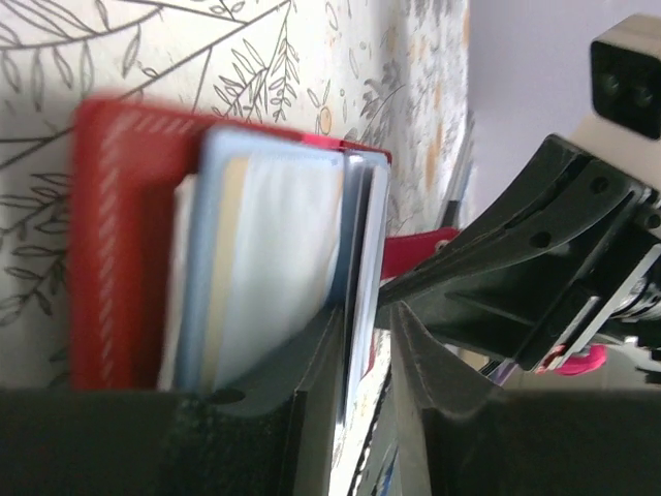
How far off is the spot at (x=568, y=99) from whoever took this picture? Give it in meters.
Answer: 0.542 m
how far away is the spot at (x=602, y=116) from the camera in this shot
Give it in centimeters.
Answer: 19.4 cm
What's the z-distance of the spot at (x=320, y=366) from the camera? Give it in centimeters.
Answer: 9.2 cm
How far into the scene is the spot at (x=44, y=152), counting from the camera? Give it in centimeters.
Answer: 6.6 cm
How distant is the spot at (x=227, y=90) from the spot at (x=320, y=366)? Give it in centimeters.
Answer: 6.4 cm
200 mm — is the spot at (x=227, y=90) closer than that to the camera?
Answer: Yes
